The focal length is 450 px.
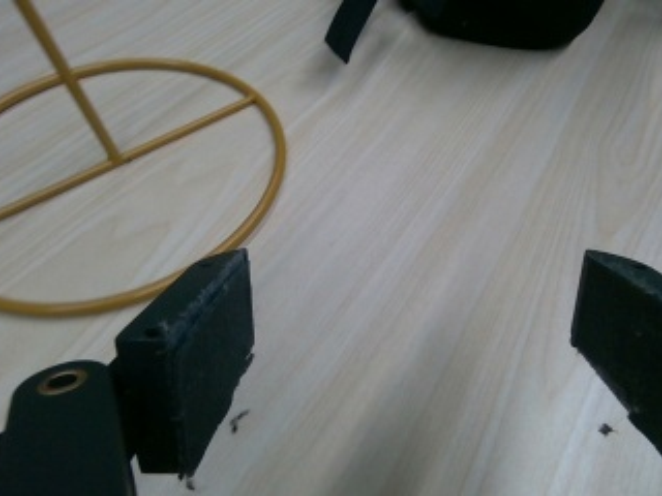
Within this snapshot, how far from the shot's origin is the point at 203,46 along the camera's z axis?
278mm

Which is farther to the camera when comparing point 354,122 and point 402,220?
point 354,122

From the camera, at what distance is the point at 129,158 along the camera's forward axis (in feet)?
0.733

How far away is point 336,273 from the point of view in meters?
0.185

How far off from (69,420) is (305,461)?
10.3 centimetres

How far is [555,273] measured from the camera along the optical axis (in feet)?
0.595

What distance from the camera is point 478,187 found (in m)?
0.210

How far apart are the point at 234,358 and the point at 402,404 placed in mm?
86

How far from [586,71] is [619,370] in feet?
0.806

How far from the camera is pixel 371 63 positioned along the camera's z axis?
26.6 centimetres

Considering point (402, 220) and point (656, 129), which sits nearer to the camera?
point (402, 220)

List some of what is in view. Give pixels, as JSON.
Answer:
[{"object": "cap", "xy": [505, 17]}]

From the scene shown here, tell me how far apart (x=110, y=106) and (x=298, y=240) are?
13.6 centimetres

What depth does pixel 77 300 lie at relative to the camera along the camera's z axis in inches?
7.20

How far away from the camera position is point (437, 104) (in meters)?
0.244

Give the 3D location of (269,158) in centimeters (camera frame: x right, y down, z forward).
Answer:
(-2.9, -4.4, 22.3)

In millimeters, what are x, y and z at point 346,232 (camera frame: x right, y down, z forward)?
(7, -7, 197)

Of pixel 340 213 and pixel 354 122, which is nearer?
pixel 340 213
